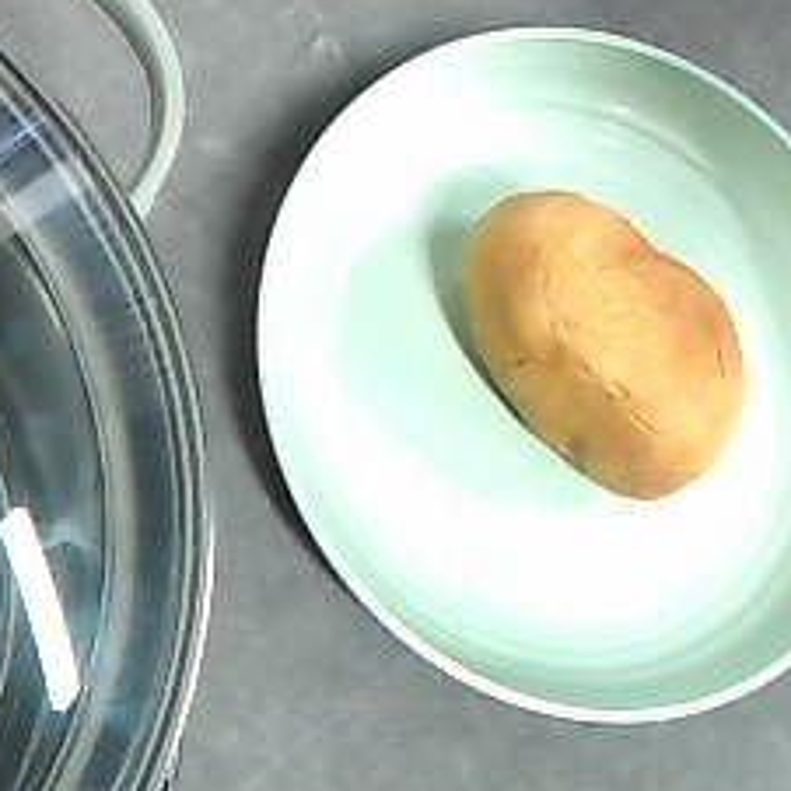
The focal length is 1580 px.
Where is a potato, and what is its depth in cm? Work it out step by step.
Location: (610, 344)
Edge pixels: (469, 236), (726, 441)
Span in the image = sqrt((726 - 469)**2 + (441 - 236)**2) = 329 px
True span ~ 9.3 cm
Depth = focal length * true span / span in the image = 1580 * 9.3 / 329 = 44.7 cm
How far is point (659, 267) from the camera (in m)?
0.45
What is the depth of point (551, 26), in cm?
50.4
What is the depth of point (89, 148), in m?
0.29
